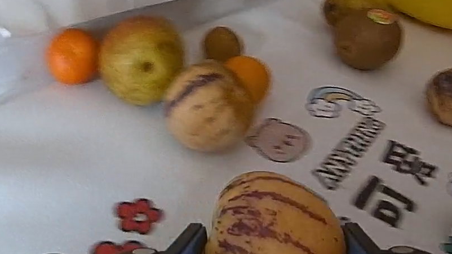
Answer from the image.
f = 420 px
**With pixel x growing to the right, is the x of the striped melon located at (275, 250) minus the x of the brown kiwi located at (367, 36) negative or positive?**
negative

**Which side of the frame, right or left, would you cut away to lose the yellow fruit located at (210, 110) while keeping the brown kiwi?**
left

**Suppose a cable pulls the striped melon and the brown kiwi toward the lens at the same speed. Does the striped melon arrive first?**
yes

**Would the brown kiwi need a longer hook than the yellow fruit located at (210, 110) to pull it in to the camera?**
yes

